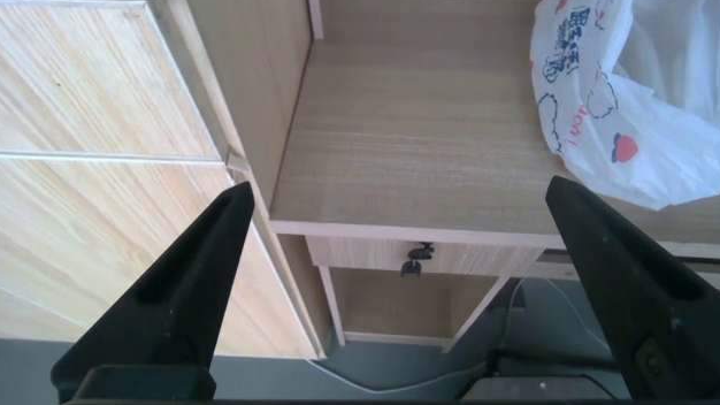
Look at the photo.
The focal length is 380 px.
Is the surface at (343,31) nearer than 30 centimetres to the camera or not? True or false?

false

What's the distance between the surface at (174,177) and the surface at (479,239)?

About 29.9 centimetres apart.

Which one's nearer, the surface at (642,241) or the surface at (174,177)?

That's the surface at (642,241).

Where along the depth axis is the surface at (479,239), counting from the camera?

Approximately 40.0 centimetres.

